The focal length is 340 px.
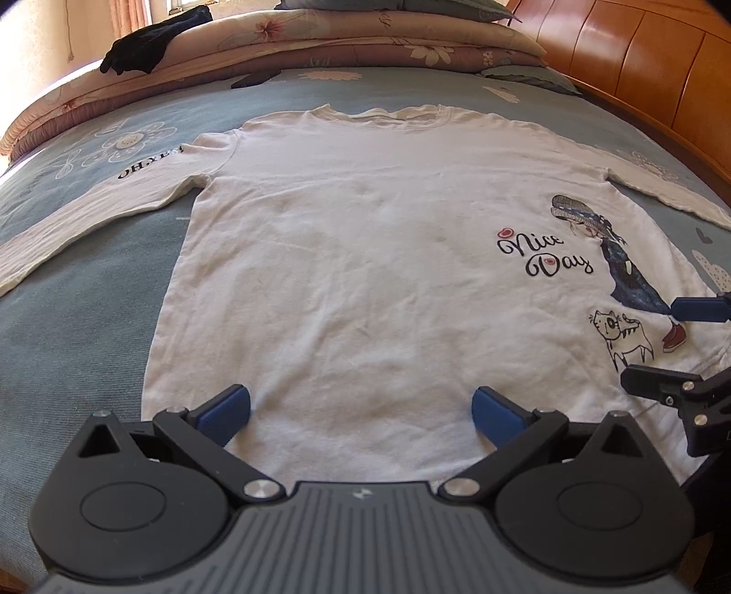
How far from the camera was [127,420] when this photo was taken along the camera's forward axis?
13.9cm

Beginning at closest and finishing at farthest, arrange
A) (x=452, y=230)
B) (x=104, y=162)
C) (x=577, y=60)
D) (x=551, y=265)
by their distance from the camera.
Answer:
(x=551, y=265) < (x=452, y=230) < (x=104, y=162) < (x=577, y=60)

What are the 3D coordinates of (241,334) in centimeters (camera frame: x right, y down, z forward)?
(-6.4, 1.4, 17.3)

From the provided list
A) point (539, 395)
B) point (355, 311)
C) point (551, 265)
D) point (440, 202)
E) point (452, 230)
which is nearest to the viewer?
point (539, 395)

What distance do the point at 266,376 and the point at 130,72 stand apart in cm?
101.4

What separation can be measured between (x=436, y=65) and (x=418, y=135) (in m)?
0.710

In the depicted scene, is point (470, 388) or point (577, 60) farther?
point (577, 60)

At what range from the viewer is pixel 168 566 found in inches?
1.38

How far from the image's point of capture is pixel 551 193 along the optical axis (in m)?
0.292

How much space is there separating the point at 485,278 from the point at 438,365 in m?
0.075

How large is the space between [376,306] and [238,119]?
1.327ft

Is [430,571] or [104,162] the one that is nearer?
[430,571]

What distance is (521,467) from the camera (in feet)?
0.219

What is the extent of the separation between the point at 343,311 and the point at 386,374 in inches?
1.72

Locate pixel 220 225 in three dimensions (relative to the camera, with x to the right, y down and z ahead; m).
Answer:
(-0.105, -0.062, 0.233)

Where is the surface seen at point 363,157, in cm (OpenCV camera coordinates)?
(0.2, -15.2, 32.1)

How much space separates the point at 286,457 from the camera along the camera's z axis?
0.441 ft

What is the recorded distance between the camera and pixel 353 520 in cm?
5.1

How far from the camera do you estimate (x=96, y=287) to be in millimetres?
194

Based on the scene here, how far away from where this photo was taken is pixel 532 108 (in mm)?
556

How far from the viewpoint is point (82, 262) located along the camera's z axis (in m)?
0.215

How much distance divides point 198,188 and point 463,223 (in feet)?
0.771
